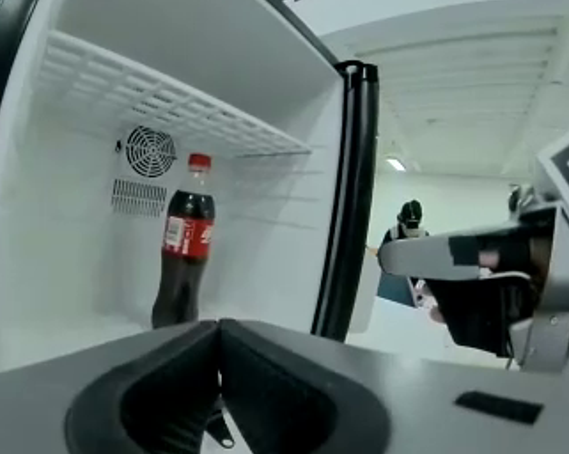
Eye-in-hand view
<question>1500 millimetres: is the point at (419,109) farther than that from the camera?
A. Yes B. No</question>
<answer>A. Yes</answer>
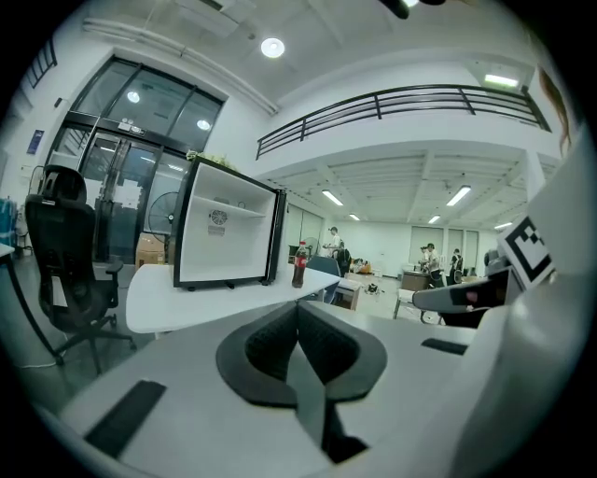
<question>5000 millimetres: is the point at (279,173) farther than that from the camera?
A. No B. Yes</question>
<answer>A. No</answer>
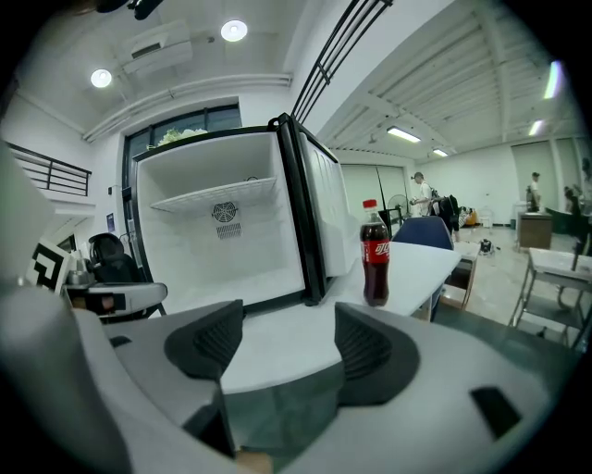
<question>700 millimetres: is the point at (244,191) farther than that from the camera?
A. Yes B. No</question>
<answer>B. No</answer>
